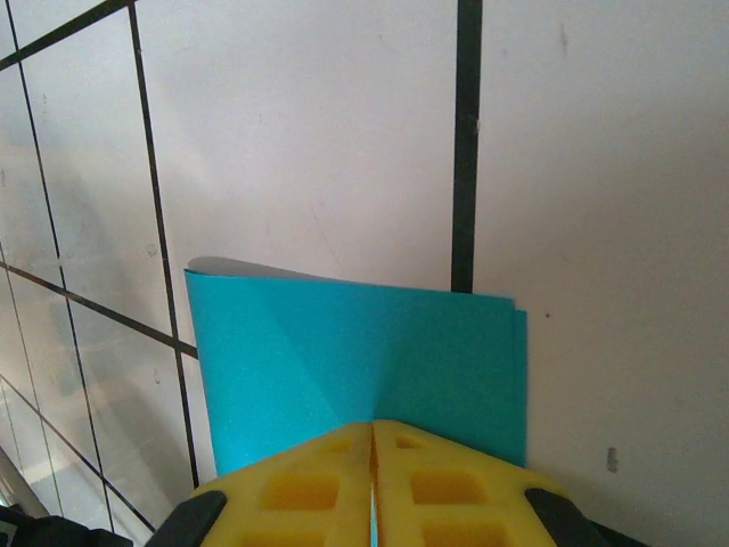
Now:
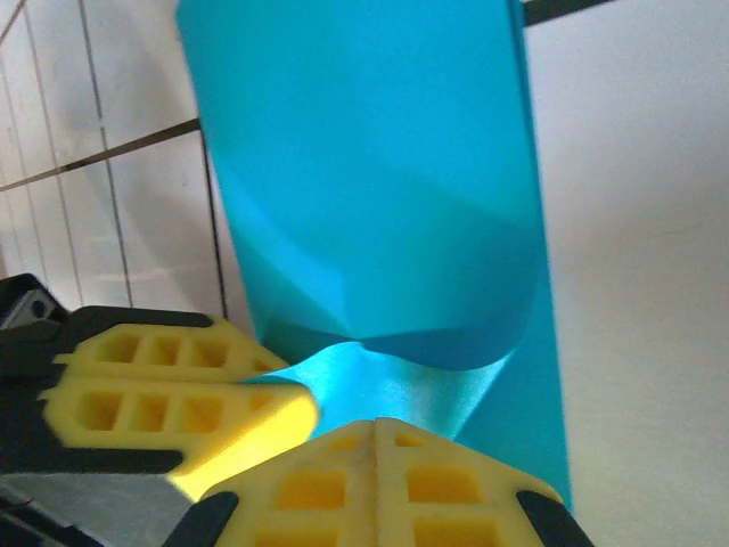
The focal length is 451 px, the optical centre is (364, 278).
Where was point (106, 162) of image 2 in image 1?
[65, 300]
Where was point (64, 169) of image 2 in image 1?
[13, 270]
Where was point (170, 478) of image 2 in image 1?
out of view
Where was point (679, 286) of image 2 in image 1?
out of view
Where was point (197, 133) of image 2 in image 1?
[170, 348]
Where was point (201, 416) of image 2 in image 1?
out of view
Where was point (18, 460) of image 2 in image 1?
out of view
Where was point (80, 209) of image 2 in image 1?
[34, 318]
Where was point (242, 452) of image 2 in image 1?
out of view
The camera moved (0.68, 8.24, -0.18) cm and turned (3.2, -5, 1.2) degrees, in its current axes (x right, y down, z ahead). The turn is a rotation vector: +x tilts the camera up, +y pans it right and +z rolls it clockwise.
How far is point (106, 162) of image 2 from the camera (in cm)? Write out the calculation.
Same point in image 1: (65, 300)
Lens distortion: small
Corrected for the turn = (65, 300) rotated by (-3.2, 5, -1.2) degrees = (118, 329)
Disparity in y = 329 - 162 = 167 px
Pixels from centre = 329 - 278 = 51 px
Depth = (focal length × move down - pixels from centre × move ahead) / disparity = (451 × 8.24 - 51 × (-0.18)) / 167 = (3716.24 - (-9.18)) / 167 = 3725.42 / 167 = 22.3 cm
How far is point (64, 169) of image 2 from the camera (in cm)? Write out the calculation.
Same point in image 1: (13, 270)
Lens distortion: small
Corrected for the turn = (13, 270) rotated by (-3.2, 5, -1.2) degrees = (72, 301)
Disparity in y = 301 - 169 = 132 px
Pixels from centre = 301 - 278 = 23 px
Depth = (focal length × move down - pixels from centre × move ahead) / disparity = (451 × 8.24 - 23 × (-0.18)) / 132 = (3716.24 - (-4.14)) / 132 = 3720.38 / 132 = 28.2 cm
